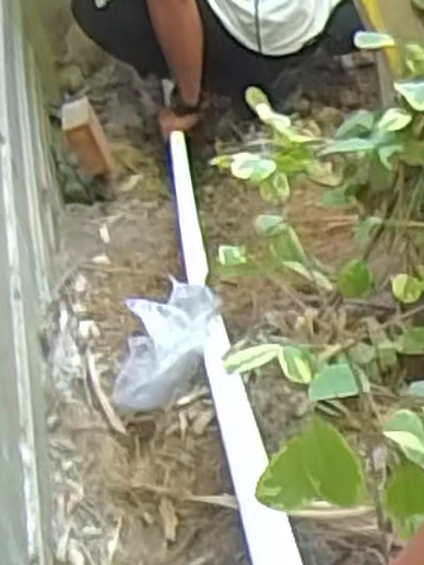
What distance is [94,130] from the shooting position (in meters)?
1.945

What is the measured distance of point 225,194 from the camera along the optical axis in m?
2.038

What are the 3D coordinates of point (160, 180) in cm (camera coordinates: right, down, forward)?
(-10.9, -21.9, 208.6)

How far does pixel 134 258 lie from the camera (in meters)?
1.470

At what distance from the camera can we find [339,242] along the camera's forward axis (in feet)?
4.767

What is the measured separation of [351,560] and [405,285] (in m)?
0.279

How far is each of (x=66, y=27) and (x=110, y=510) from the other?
5.987 ft

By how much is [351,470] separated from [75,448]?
0.439 m

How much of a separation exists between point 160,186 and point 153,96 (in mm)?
595

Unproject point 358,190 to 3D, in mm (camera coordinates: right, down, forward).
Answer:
(152, -94, 946)

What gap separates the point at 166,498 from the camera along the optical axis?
0.829 meters

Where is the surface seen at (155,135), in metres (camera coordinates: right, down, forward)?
(-0.131, -0.349, 2.318)

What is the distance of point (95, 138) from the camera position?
1939mm

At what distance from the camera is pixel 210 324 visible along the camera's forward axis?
36.90 inches

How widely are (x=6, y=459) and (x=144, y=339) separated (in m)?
0.301

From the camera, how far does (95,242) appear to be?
63.25 inches

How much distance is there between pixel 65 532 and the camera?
71.4 cm
